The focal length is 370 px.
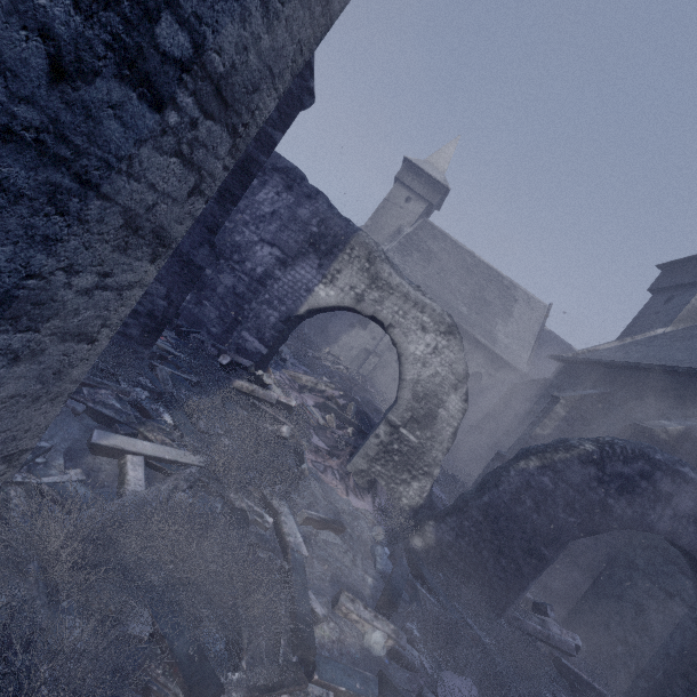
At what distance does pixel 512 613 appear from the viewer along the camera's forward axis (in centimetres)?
638

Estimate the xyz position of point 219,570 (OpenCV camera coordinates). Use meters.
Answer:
(-1.06, 1.83, 3.07)

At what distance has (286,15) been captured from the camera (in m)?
2.06

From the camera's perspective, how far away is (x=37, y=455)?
305cm

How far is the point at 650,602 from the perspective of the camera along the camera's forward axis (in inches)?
288

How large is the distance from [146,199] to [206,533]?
2.77 m

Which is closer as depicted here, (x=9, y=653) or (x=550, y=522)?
(x=9, y=653)

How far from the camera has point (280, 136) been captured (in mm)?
5526

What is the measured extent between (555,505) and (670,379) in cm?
790

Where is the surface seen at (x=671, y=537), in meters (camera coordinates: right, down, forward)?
(5.05, 2.95, 5.71)

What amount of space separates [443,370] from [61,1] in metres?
7.02

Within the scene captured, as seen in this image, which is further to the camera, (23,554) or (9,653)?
(23,554)

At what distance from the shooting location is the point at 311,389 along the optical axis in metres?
11.5

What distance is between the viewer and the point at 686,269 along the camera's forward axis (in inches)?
708

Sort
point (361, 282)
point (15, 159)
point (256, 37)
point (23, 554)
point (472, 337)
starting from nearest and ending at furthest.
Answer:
point (15, 159), point (256, 37), point (23, 554), point (361, 282), point (472, 337)

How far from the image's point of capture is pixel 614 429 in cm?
1140

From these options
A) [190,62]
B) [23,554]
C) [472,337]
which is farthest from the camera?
[472,337]

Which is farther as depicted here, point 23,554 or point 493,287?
point 493,287

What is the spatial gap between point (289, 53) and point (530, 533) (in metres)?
7.06

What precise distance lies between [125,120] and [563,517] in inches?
288

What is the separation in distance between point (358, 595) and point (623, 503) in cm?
454

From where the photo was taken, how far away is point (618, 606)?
7.82m

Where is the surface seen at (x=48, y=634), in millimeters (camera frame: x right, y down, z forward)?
(-1706, 1625, 2130)
